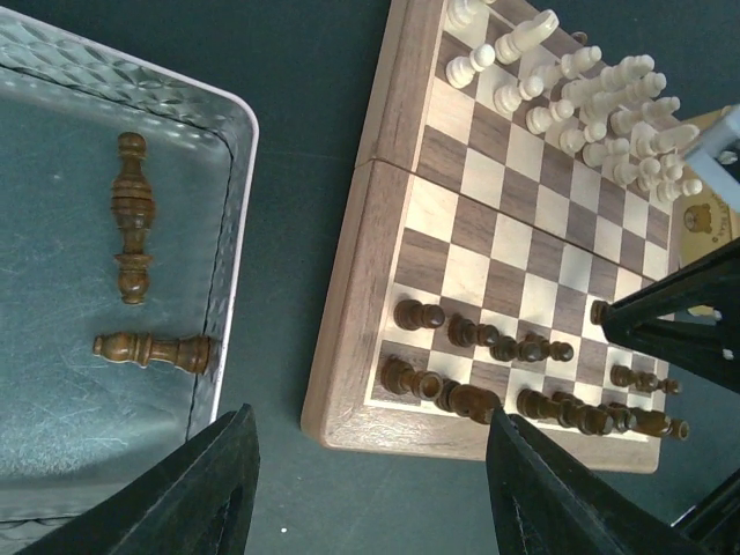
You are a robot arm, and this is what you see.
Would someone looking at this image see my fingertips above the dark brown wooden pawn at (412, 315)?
no
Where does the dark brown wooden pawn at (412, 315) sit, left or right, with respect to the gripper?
right
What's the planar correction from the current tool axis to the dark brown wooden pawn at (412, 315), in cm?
right by 1.7, down by 4.0
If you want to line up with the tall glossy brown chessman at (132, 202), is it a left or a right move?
left
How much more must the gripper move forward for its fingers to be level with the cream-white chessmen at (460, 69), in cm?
20.2
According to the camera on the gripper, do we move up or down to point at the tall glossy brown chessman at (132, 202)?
up
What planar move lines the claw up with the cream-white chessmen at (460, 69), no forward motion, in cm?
right by 4.5, up by 6.8
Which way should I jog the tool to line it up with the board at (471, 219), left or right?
right
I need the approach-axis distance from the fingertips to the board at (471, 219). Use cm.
17.7
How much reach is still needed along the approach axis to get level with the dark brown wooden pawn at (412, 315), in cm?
12.2
